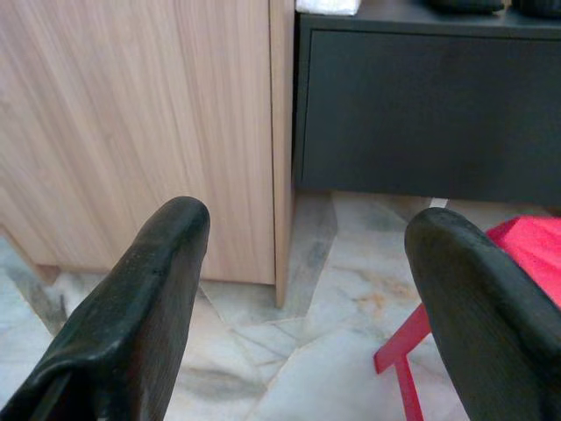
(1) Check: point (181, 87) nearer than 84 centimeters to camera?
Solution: yep
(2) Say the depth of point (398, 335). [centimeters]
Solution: 65.0
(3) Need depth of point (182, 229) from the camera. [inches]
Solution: 3.3
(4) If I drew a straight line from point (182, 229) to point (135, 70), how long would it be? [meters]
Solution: 0.443
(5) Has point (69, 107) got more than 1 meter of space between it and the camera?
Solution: nope
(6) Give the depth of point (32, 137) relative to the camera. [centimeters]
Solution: 54.7
